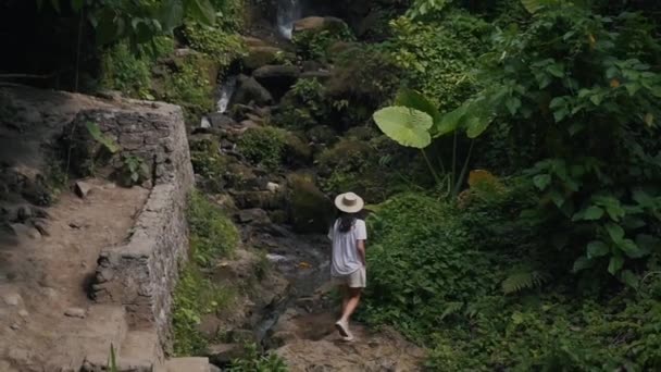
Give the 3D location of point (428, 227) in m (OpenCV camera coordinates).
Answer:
(1.08, 0.46, 9.27)

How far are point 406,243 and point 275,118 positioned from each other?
7.68 m

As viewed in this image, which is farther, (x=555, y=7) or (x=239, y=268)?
(x=239, y=268)

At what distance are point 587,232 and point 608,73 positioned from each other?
149cm

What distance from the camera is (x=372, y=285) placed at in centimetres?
845

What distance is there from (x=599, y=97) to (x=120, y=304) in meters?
4.50

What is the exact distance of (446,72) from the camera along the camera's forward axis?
12.4m

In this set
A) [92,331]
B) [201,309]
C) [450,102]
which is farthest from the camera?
[450,102]

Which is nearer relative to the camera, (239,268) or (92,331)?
(92,331)

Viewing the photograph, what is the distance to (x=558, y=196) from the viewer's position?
7.90m

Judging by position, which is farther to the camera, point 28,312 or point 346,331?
point 346,331

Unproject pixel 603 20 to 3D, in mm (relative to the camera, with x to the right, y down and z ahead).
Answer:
(2584, -1567, 7973)

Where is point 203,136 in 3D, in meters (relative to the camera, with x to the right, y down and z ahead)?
(-2.19, -0.85, 14.58)

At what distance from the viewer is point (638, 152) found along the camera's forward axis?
7.83 metres

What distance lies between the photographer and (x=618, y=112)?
762 centimetres

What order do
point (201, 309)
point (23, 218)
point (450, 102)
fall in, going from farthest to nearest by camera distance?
point (450, 102), point (201, 309), point (23, 218)

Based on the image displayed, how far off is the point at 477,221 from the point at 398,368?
231cm

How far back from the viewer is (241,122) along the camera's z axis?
15969 mm

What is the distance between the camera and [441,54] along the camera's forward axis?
12.8 metres

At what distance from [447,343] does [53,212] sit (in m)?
3.96

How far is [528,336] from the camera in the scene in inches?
288

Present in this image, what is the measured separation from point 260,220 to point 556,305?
20.0 feet

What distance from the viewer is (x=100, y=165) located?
31.0ft
